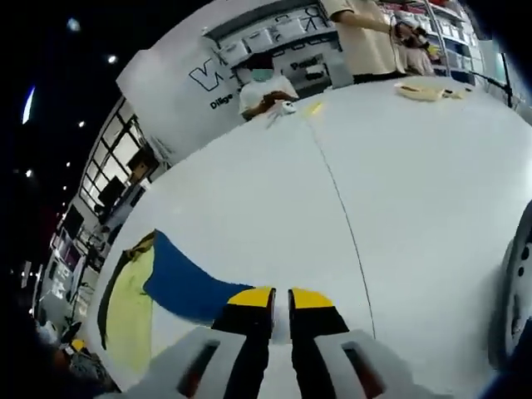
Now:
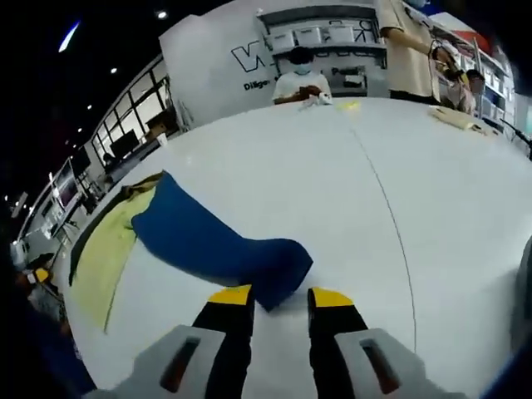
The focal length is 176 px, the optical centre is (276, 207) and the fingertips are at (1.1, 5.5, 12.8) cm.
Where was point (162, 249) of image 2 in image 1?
[176, 306]
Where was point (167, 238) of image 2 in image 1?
[177, 296]
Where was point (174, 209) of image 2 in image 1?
[174, 268]
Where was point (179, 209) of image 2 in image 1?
[178, 267]
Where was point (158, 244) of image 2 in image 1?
[171, 302]
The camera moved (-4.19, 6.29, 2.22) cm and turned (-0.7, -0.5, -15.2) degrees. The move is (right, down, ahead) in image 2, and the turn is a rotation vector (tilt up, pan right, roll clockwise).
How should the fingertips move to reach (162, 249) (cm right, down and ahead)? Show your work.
In image 1: (176, 306)
Lens distortion: too large to triangulate
Estimated depth ≈ 19.6 cm
Right of the camera ≈ -15.4 cm
Down from the camera ≈ 5.6 cm
From the fingertips = (right, down, depth) - fingertips = (-15.4, 5.6, 19.6) - (1.1, 5.5, 12.8) = (-16.5, 0.1, 6.8) cm
Between the fingers? no
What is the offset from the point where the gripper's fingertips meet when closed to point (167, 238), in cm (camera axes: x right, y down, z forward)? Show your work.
In image 1: (177, 296)
Lens distortion: too large to triangulate
Estimated depth ≈ 20.8 cm
Right of the camera ≈ -15.2 cm
Down from the camera ≈ 4.3 cm
From the fingertips = (right, down, depth) - fingertips = (-15.2, 4.3, 20.8) - (1.1, 5.5, 12.8) = (-16.3, -1.2, 8.0) cm
Between the fingers? no
